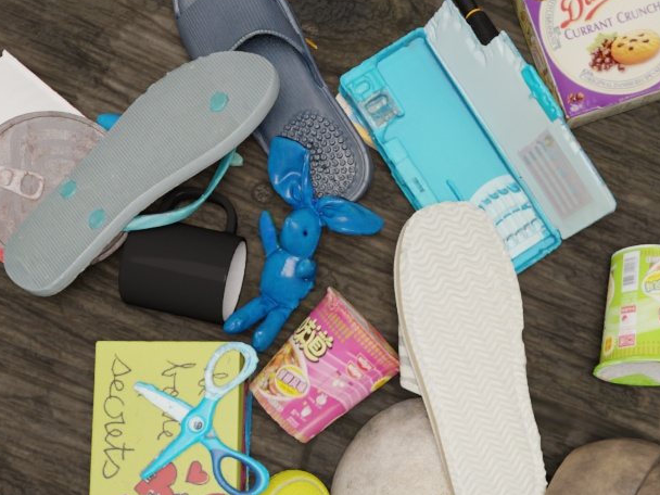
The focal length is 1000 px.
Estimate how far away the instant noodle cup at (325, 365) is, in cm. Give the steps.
Edges: (273, 420), (370, 323)
True size parallel to the image plane ~ 11.6 cm
Size in pixels = sqrt((370 - 273)**2 + (420 - 323)**2) = 137 px
Depth = focal length * true size / size in pixels = 1000 * 11.6 / 137 = 84.7 cm
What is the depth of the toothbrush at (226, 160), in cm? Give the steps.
Edges: (96, 117), (243, 162)
True size parallel to the image plane ~ 13.8 cm
Size in pixels = sqrt((243 - 96)**2 + (162 - 117)**2) = 154 px
Depth = focal length * true size / size in pixels = 1000 * 13.8 / 154 = 89.6 cm
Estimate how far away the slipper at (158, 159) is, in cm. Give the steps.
Edges: (5, 272), (266, 58)
True size parallel to the image plane ~ 27.6 cm
Size in pixels = sqrt((266 - 5)**2 + (272 - 58)**2) = 338 px
Depth = focal length * true size / size in pixels = 1000 * 27.6 / 338 = 81.7 cm
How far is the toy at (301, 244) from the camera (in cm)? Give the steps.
Edges: (351, 202), (227, 334)
True size parallel to the image plane ~ 15.5 cm
Size in pixels = sqrt((351 - 227)**2 + (334 - 202)**2) = 181 px
Depth = focal length * true size / size in pixels = 1000 * 15.5 / 181 = 85.6 cm
